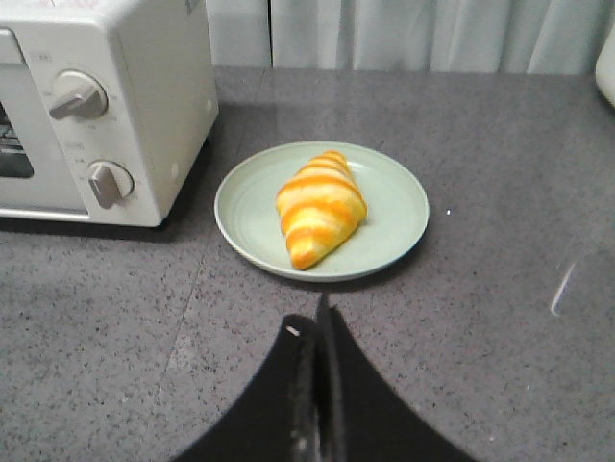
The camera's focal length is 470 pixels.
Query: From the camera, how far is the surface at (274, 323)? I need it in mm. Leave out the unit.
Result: 368
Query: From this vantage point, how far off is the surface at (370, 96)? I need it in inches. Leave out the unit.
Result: 25.6
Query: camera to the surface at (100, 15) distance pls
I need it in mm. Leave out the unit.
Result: 298
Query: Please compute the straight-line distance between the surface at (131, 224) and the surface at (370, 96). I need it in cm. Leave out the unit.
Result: 38.0
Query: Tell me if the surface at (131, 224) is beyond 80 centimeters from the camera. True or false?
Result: false
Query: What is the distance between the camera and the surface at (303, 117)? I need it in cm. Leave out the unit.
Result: 60.6
